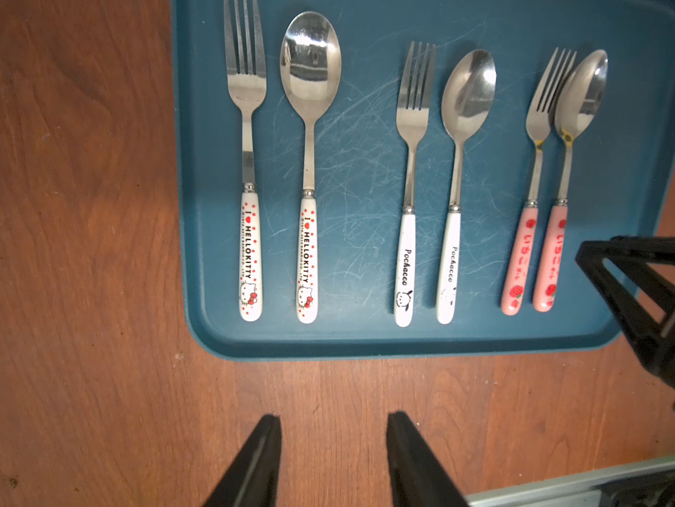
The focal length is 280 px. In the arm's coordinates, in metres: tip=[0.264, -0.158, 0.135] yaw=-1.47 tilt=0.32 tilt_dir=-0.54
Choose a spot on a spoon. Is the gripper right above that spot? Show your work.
Spoon: at (310, 48)
Going straight down, the gripper lands at: (309, 300)
Gap right in the picture ≈ 0.004 m
Gap up in the picture ≈ 0.143 m
Picture right, in the arm's axes = (cos(yaw), sin(yaw)) = (cos(-1.47), sin(-1.47)) = (0.101, -0.995)
Picture up, in the arm's axes = (-sin(yaw), cos(yaw)) = (0.995, 0.101)
Move = gap right * picture right + gap up * picture up = 0.004 * (0.101, -0.995) + 0.143 * (0.995, 0.101) = (0.143, 0.010) m
Goal = tip + move = (0.264, -0.158) + (0.143, 0.010) = (0.407, -0.148) m
Length of the move = sqrt(0.143^2 + 0.010^2) = 0.143 m
Lined up (within 0.02 m)? 0.143 >= 0.02, so no
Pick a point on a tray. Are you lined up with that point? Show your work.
Tray: at (650, 34)
Going straight down, the gripper lands at: (309, 300)
Gap right in the picture ≈ 0.264 m
Gap up in the picture ≈ 0.175 m
Picture right, in the arm's axes = (cos(yaw), sin(yaw)) = (cos(-1.47), sin(-1.47)) = (0.101, -0.995)
Picture up, in the arm's axes = (-sin(yaw), cos(yaw)) = (0.995, 0.101)
Move = gap right * picture right + gap up * picture up = 0.264 * (0.101, -0.995) + 0.175 * (0.995, 0.101) = (0.201, -0.245) m
Goal = tip + move = (0.264, -0.158) + (0.201, -0.245) = (0.465, -0.403) m
Length of the move = sqrt(0.201^2 + (-0.245)^2) = 0.317 m
Lined up (within 0.02 m)? 0.317 >= 0.02, so no
